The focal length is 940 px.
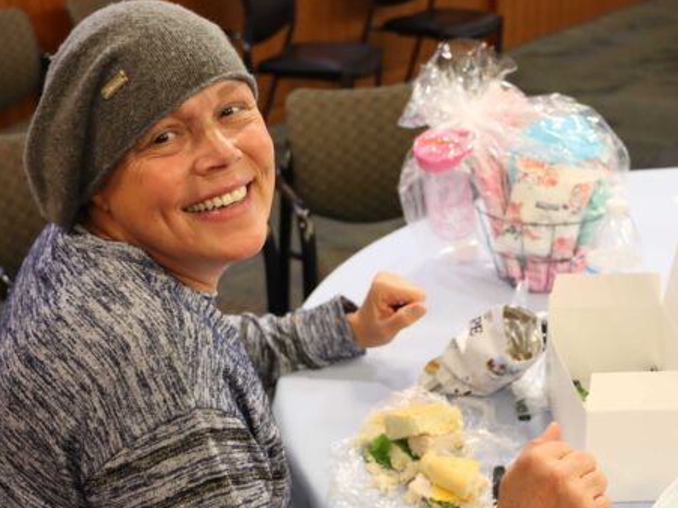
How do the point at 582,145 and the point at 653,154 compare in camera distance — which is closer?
the point at 582,145

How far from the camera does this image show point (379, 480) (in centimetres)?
110

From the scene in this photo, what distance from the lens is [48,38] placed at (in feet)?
13.2

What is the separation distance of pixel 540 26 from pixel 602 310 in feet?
19.7

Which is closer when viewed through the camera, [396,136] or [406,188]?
[406,188]

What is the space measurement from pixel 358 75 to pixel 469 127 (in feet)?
8.59

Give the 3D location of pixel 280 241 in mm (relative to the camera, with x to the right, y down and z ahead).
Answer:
(-160, -35, 2554)

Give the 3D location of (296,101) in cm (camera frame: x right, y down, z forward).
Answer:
(-11, -41, 252)

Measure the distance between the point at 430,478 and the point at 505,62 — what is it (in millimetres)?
906

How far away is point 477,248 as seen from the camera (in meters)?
1.68

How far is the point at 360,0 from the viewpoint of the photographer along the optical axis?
527cm

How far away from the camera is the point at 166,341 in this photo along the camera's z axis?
90 cm

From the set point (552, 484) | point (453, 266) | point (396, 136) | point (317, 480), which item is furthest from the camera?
point (396, 136)

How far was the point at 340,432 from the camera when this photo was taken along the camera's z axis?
1.20 meters

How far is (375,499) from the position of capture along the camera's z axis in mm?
1076

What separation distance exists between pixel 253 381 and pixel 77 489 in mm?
213

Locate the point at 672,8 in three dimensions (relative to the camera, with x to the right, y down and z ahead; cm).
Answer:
(278, -204, 782)

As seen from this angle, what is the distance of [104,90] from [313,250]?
4.65 feet

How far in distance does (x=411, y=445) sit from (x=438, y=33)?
383 cm

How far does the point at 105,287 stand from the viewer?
94 centimetres

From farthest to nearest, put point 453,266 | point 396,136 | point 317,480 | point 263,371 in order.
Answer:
point 396,136, point 453,266, point 263,371, point 317,480

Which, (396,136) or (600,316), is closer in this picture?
(600,316)

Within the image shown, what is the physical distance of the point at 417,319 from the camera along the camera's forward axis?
137 centimetres
